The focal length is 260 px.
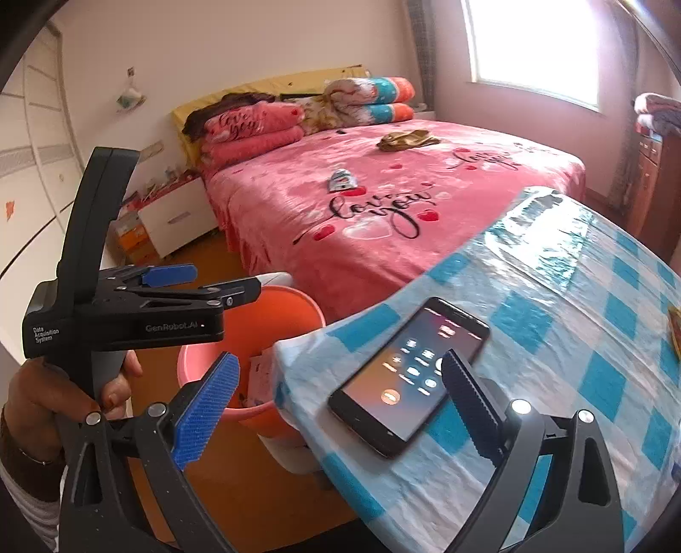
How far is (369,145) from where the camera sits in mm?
1186

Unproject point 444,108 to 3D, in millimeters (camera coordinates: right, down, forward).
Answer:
(1179, -2004, 2378)

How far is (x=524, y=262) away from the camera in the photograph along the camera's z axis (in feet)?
0.83

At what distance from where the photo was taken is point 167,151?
58.76 inches

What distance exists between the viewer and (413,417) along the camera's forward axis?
6.04 inches

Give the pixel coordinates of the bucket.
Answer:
[294,306]

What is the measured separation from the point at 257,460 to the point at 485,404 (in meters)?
0.81

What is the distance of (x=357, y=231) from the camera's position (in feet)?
1.73

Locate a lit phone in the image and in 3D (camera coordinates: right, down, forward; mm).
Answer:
[409,374], at (48, 68, 177)

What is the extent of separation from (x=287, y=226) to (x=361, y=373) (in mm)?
539

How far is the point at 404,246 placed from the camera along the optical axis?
46.9 centimetres

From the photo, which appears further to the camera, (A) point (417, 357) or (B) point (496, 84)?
(B) point (496, 84)

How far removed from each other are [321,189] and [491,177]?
1.808ft

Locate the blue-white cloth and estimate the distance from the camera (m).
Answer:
(553,298), 0.209 m

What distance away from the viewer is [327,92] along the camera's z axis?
5.788 ft

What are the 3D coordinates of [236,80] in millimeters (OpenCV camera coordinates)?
(-863, -1626, 1518)

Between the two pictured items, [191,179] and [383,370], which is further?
[191,179]

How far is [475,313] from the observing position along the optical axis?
0.22m

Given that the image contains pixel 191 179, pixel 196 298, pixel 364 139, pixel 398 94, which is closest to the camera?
pixel 196 298

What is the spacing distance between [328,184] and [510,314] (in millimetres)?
730
